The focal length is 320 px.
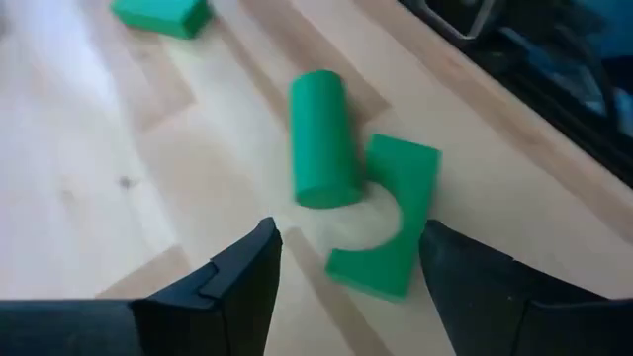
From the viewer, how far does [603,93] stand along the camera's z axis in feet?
0.492

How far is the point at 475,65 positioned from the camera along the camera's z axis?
0.178 meters

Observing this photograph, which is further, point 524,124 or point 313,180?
point 524,124

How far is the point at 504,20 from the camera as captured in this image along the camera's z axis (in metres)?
0.156

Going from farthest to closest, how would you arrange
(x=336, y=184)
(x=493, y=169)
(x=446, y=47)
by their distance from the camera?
(x=446, y=47) → (x=493, y=169) → (x=336, y=184)

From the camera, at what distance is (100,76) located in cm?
20.7

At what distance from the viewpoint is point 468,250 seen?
0.080 meters

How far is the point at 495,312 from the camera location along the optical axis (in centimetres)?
6.7

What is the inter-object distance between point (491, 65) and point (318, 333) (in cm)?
16.2

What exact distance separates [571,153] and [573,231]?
39mm

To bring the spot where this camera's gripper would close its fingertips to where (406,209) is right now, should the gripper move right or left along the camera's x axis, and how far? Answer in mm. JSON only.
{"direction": "right", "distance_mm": 22}

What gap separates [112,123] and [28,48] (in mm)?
109

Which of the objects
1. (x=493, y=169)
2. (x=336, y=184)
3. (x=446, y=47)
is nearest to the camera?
(x=336, y=184)

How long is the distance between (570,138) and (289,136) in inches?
5.51

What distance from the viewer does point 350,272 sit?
0.113m

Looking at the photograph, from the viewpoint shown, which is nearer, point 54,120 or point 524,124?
point 524,124

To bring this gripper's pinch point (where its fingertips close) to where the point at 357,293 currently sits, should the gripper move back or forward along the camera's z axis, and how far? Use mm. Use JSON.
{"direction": "forward", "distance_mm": 27}

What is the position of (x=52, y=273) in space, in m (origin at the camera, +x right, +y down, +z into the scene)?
(-0.131, 0.045, 0.156)

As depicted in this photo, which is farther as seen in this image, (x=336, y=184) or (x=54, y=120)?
(x=54, y=120)

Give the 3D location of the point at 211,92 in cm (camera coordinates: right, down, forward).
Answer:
(-6.5, -5.3, 19.1)

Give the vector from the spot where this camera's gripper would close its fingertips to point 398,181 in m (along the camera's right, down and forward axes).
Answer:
(0.021, -0.019, 0.017)

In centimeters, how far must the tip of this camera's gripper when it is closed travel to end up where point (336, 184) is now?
2.8

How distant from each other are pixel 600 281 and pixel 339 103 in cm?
13.1

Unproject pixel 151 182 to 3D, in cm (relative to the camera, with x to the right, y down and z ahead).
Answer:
(-9.0, 0.1, 17.1)

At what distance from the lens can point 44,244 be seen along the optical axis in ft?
0.534

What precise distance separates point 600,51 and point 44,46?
33.5cm

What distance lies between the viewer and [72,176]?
178 millimetres
